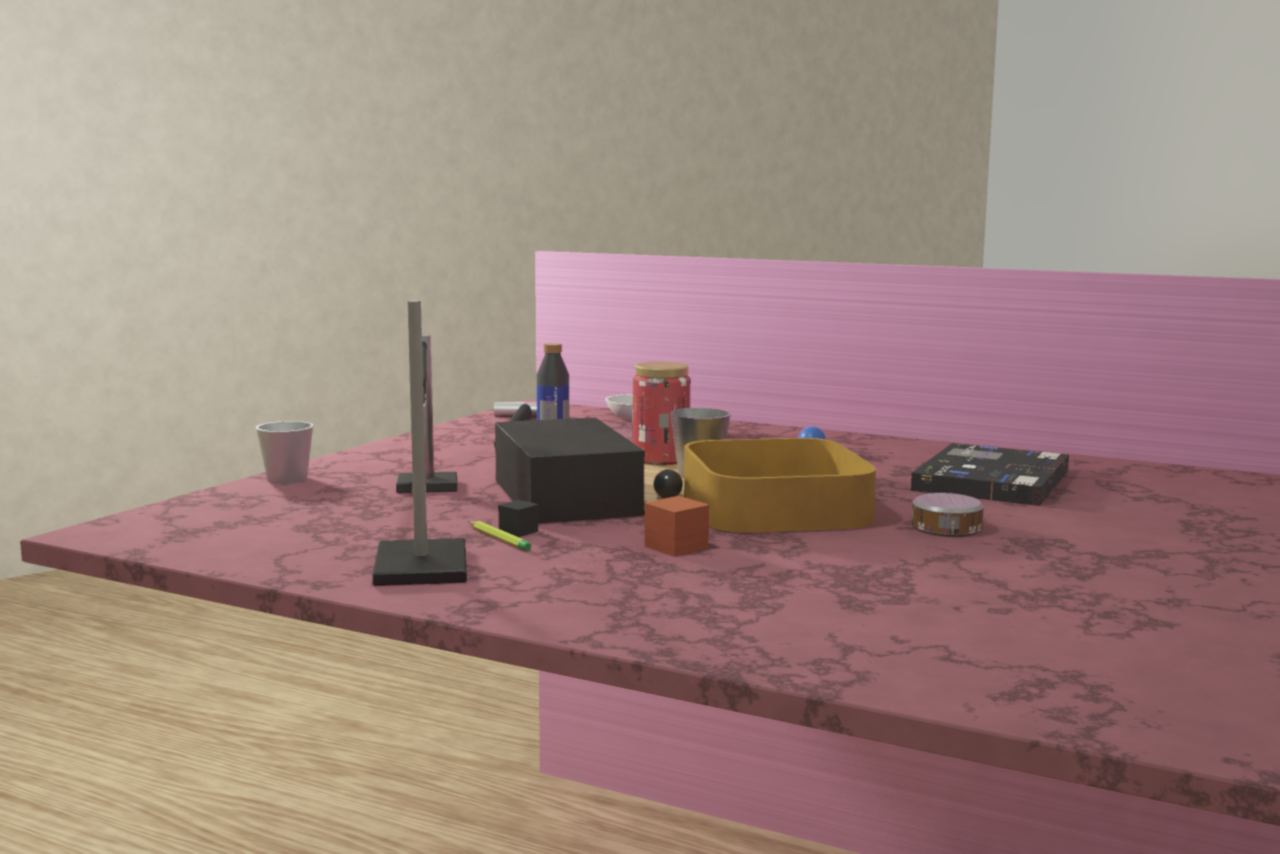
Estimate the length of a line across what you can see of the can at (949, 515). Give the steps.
Real span ≈ 8.3 cm
Endpoints: (912, 515), (983, 515)
Apparent span = 983 − 912 = 71 px
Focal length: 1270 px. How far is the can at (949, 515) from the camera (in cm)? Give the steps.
Depth = focal length × real span / apparent span = 1270 × 8.3 / 71 = 148.5 cm
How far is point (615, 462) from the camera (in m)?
1.57
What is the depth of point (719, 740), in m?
2.44
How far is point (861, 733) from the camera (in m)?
1.03
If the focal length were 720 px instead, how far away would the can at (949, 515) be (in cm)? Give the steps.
Depth = focal length × real span / apparent span = 720 × 8.3 / 71 = 84.2 cm
